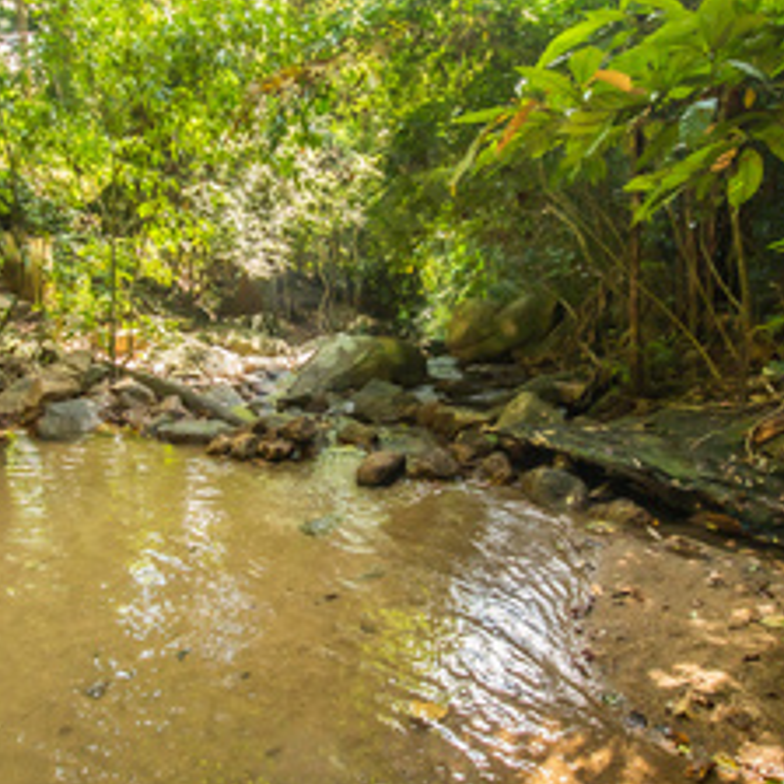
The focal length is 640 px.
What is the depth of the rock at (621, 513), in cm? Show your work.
Endpoints: (591, 505), (656, 522)
True span ~ 40.1 cm
Span in the image = sqrt((656 - 591)**2 + (522 - 505)**2) = 67 px
Depth = focal length * true span / span in the image = 640 * 40.1 / 67 = 383.0 cm
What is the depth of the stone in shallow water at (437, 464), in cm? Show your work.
Endpoints: (406, 467), (462, 467)
True span ~ 41.1 cm
Span in the image = 462 - 406 = 56 px
Depth = focal length * true span / span in the image = 640 * 41.1 / 56 = 469.7 cm
